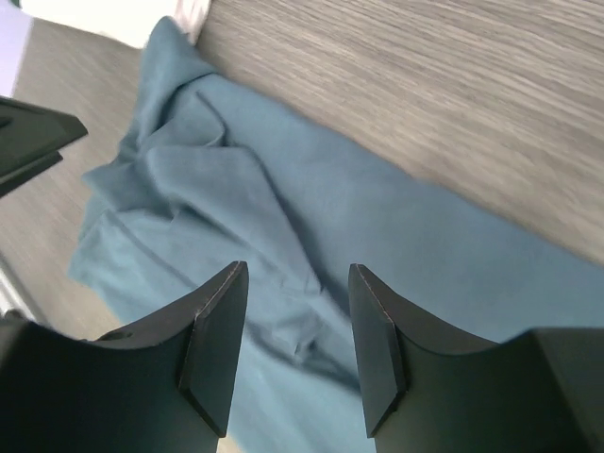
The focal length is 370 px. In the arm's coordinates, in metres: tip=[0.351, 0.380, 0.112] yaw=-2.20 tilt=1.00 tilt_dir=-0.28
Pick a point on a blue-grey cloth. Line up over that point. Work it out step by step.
Blue-grey cloth: pixel (221, 176)
Going straight down, the gripper lands at: (368, 260)
Offset right in the image ≈ -0.090 m
Offset up in the image ≈ 0.053 m
Image right, in the arm's axes = (cos(yaw), sin(yaw)) = (cos(-2.20), sin(-2.20)) = (-0.589, -0.808)
Image up, in the arm's axes = (-sin(yaw), cos(yaw)) = (0.808, -0.589)
Move = offset right × image right + offset up × image up = -0.090 × (-0.589, -0.808) + 0.053 × (0.808, -0.589) = (0.096, 0.042) m
New position = tip + move = (0.351, 0.380) + (0.096, 0.042) = (0.447, 0.422) m
Length of the move = √(0.096² + 0.042²) = 0.105 m
Lined up to begin with (within 0.02 m)? 0.105 ≥ 0.02, so no
